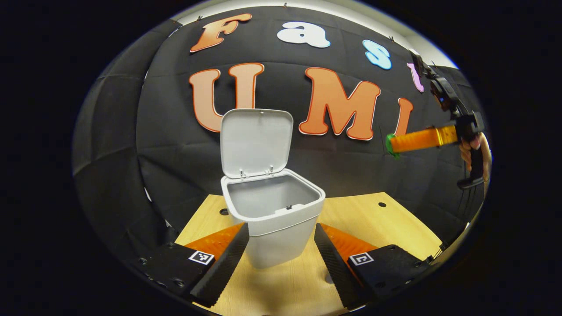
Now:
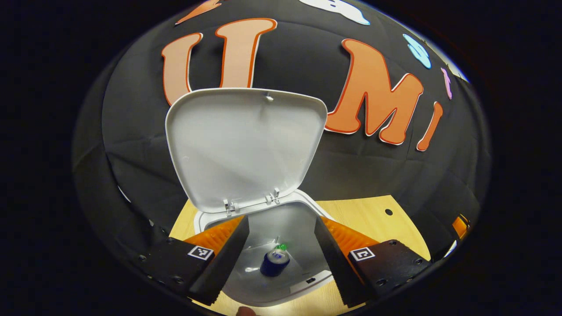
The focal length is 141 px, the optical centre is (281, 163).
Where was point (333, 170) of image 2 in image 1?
[318, 165]
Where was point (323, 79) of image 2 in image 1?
[296, 100]
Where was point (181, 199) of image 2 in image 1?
[198, 201]
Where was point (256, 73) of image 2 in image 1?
[256, 100]
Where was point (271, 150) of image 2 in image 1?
[265, 138]
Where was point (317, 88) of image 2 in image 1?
[294, 106]
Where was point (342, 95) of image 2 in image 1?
[310, 108]
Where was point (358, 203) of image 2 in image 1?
[351, 198]
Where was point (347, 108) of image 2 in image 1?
[315, 116]
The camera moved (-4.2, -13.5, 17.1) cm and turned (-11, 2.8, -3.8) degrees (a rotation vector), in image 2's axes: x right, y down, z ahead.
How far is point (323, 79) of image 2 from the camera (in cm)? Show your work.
Same point in image 1: (296, 100)
Lens distortion: too large to triangulate
Depth ≈ 26.1 cm
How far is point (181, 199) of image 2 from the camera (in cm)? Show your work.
Same point in image 1: (198, 201)
Lens distortion: too large to triangulate
Depth ≈ 57.1 cm
